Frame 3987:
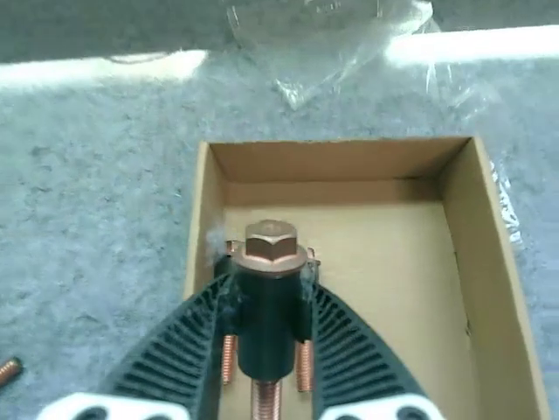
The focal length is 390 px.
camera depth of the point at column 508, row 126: 0.273 metres.
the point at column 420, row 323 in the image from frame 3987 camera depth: 0.220 metres.
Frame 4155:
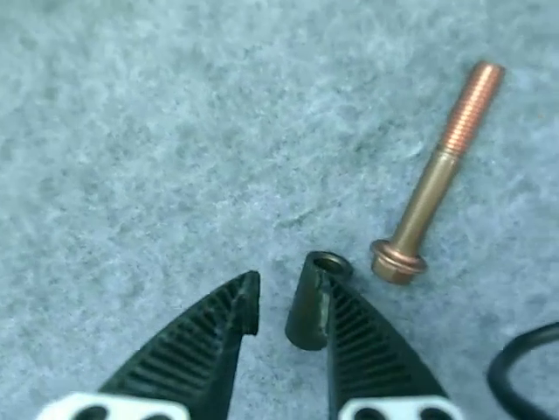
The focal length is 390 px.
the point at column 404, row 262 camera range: 0.131 metres.
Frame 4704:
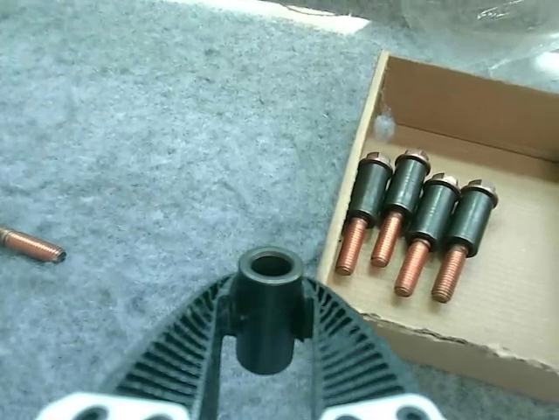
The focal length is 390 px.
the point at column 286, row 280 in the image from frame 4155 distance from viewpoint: 0.155 metres.
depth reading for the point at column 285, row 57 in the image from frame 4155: 0.125 metres.
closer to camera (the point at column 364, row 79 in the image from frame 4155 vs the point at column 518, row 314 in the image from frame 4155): The point at column 364, row 79 in the image from frame 4155.
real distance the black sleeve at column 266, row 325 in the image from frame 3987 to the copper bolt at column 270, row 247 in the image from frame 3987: 0.024 metres.
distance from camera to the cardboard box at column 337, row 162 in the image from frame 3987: 0.233 metres.
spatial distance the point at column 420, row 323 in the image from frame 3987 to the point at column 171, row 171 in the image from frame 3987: 0.180 metres.
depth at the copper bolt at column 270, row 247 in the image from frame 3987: 0.107 metres.
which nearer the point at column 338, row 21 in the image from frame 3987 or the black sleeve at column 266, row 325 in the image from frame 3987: The black sleeve at column 266, row 325 in the image from frame 3987.
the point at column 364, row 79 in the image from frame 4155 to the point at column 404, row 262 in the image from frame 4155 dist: 0.060 metres.
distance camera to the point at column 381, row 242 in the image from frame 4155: 0.138 metres.
